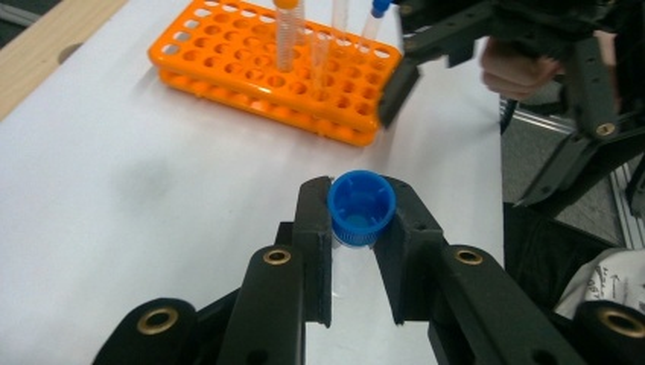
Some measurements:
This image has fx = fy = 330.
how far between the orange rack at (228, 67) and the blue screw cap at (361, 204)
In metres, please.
Roughly 0.281 meters.
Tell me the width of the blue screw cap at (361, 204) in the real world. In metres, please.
About 0.018 meters.
